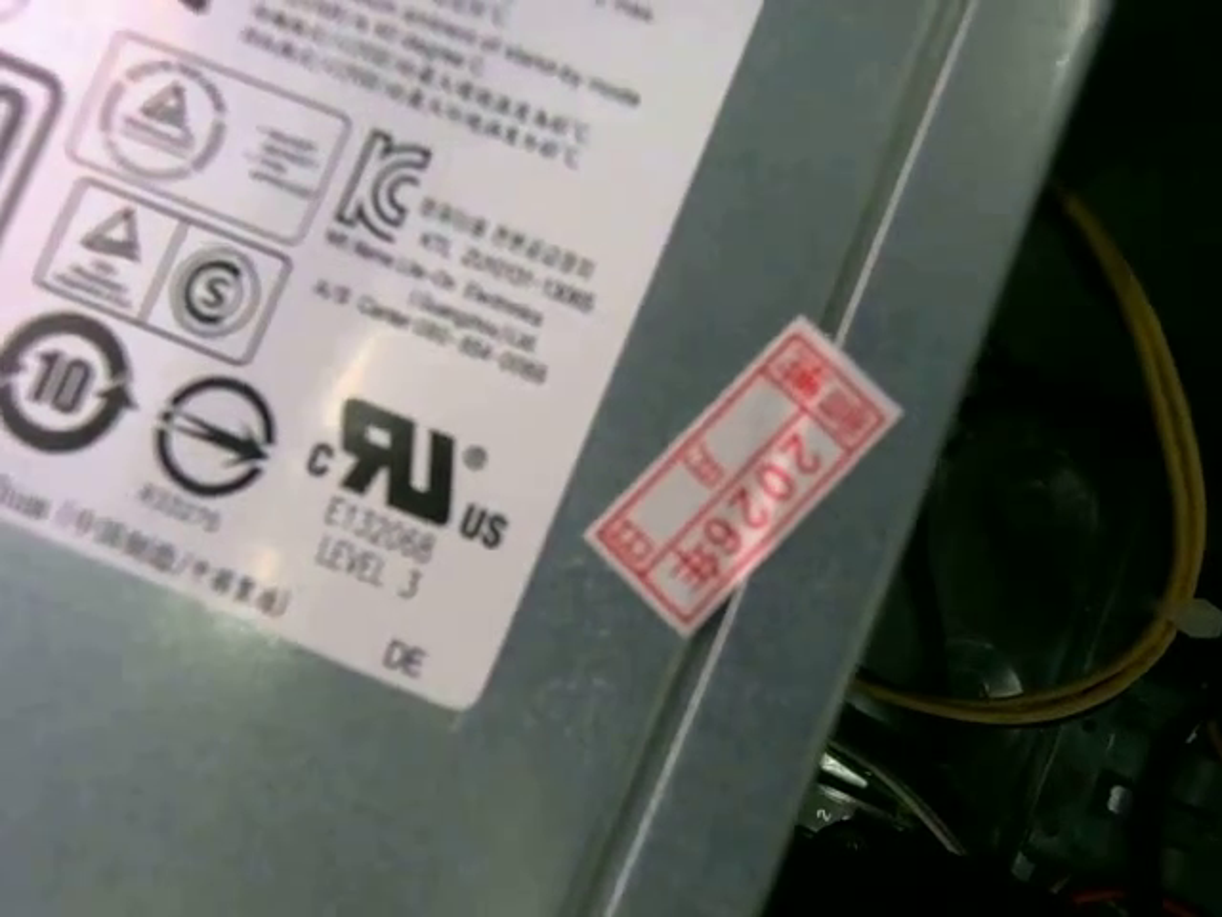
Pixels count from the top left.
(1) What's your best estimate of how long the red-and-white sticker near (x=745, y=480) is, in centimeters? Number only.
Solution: 1.5
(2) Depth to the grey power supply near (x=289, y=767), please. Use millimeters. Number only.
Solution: 35
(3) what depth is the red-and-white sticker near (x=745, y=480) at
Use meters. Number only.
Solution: 0.036
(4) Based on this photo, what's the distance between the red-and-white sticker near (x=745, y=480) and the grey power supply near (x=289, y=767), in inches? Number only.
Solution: 1.0
